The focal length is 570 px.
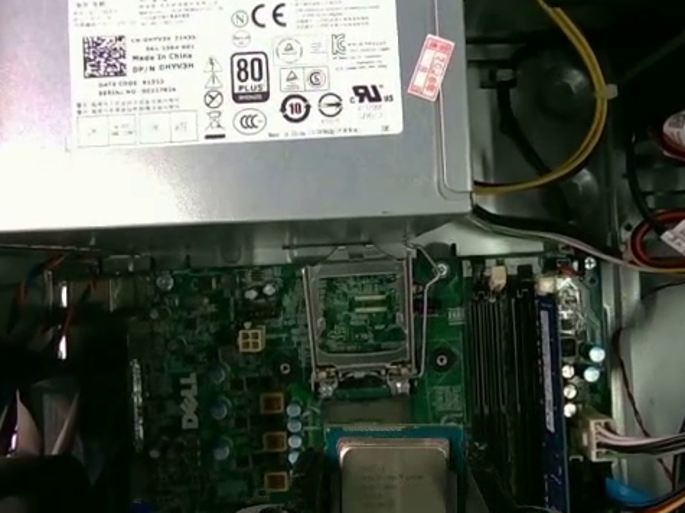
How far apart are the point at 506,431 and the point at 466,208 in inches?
6.76

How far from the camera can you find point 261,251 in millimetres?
280

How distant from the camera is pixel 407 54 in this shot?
0.440ft

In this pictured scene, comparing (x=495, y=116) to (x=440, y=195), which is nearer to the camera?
(x=440, y=195)

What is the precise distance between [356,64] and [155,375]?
19.8 cm

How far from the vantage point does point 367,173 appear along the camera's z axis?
0.439 ft

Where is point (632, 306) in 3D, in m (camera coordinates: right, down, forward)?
(0.145, 0.025, 0.278)

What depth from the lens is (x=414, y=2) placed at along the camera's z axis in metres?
0.134

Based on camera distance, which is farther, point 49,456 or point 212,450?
point 212,450

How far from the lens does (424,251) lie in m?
0.273

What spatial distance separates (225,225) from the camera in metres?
0.139

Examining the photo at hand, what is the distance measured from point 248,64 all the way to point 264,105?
0.035 feet

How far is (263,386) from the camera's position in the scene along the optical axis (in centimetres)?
27.4

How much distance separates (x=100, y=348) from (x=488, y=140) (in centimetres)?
20.4

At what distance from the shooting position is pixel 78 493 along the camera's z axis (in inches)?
7.29

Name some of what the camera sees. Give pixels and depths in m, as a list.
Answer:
- open socket [362, 316]: 0.275 m

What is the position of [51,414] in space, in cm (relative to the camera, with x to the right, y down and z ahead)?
(-9.5, 5.2, 18.9)

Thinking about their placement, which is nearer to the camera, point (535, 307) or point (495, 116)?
point (535, 307)
